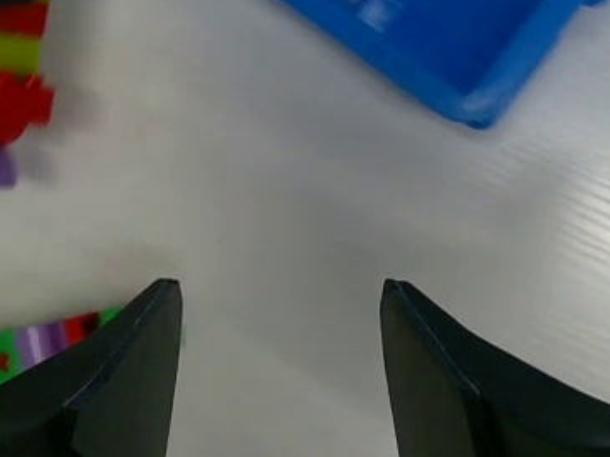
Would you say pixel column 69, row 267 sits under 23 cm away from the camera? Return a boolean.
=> false
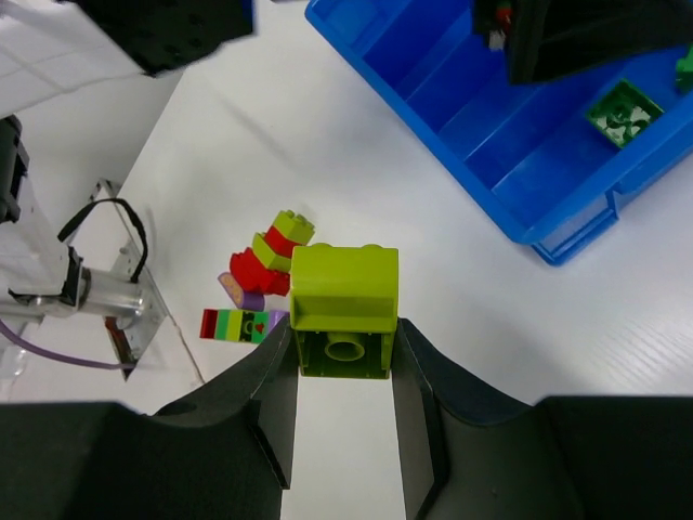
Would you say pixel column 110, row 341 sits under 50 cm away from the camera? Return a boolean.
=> false
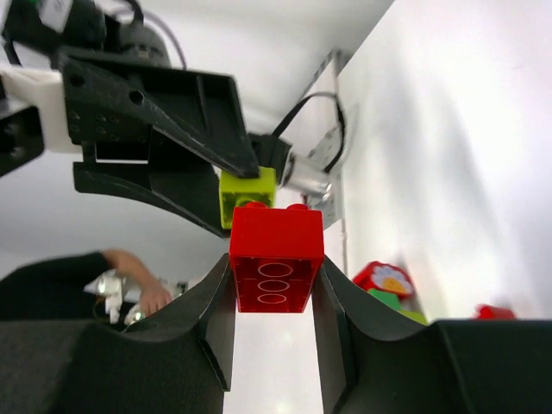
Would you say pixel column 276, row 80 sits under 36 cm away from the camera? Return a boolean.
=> false
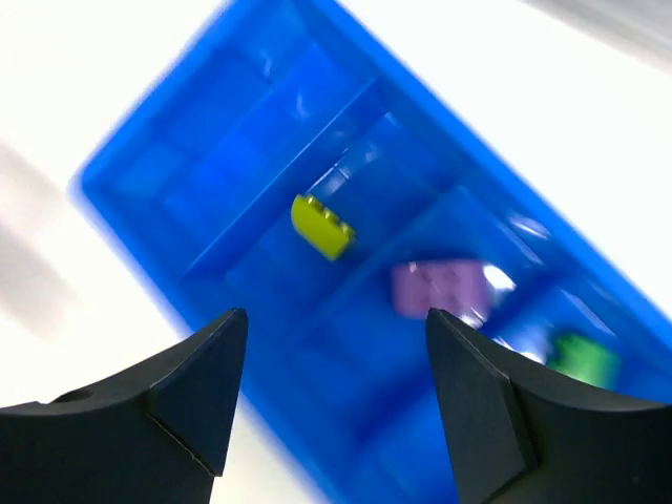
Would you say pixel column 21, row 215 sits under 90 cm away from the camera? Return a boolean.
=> true
